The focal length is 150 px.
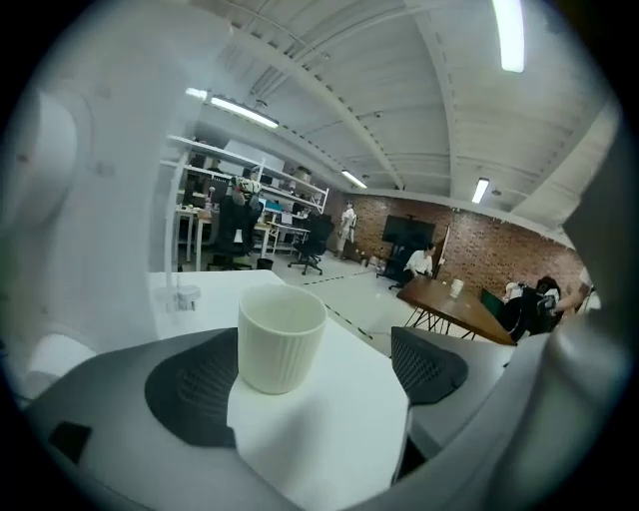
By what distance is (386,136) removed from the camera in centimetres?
225.5

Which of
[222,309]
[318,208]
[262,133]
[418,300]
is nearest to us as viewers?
[222,309]

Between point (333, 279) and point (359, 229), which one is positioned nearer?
point (333, 279)

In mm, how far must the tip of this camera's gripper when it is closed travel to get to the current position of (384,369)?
177

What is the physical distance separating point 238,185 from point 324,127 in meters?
2.370

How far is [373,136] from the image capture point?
94.00 inches

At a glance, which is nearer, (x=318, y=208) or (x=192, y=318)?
(x=192, y=318)

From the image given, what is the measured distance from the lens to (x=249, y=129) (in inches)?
99.81

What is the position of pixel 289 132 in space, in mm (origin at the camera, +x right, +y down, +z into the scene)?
(-696, -2822, 2846)

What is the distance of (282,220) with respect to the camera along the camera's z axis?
10.425 ft

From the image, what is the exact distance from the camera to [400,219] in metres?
3.581

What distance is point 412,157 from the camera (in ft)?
8.514

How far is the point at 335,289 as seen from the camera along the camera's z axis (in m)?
2.410

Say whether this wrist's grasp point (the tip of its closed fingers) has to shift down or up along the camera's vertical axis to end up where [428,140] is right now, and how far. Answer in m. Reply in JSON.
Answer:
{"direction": "up", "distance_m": 2.054}

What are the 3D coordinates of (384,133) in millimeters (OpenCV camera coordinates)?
(1191, -2244, 2186)

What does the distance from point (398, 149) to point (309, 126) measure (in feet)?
6.270

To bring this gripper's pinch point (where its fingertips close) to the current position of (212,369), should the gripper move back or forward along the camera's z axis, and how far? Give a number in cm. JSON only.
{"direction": "back", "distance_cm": 5.8}

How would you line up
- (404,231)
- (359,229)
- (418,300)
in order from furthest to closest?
1. (359,229)
2. (404,231)
3. (418,300)

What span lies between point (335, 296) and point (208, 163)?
327.9 centimetres

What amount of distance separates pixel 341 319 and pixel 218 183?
2.631 m

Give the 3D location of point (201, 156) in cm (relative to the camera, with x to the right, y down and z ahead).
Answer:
(-223.9, -188.9, 211.1)

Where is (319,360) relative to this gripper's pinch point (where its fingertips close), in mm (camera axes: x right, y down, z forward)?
(-7, 100, 84)

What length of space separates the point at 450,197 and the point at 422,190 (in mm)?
959

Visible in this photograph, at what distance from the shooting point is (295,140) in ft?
9.942

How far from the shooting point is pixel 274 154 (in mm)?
3350

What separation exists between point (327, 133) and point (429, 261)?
11.030ft
